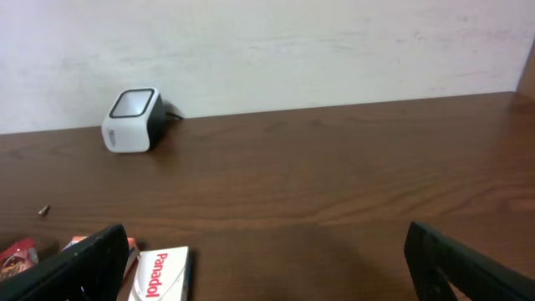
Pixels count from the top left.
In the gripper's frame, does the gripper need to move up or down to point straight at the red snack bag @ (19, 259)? down
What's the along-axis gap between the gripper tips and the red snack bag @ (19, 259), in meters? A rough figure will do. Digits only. 0.12
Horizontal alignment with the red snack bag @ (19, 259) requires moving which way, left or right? left
